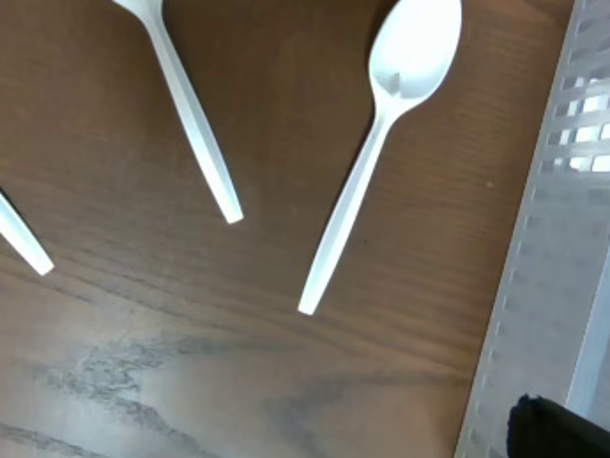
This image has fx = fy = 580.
Depth to point <276, 112>, please. (Unit: mm) Roughly is fine.
Answer:
274
Find the depth of point <405, 292>. (Unit: mm) Roughly is fine.
Answer:
296
I need to know: is point <43, 91> over 390 millimetres from the camera?
Answer:
no
Please determine how far apart point <53, 186> and point <276, 112> are. (Unit: mm) Roughly is fine.
Answer:
111
How much distance lies between point <405, 292> and point <358, 92>, point to point in mm? Roughly is fine.
Answer:
102
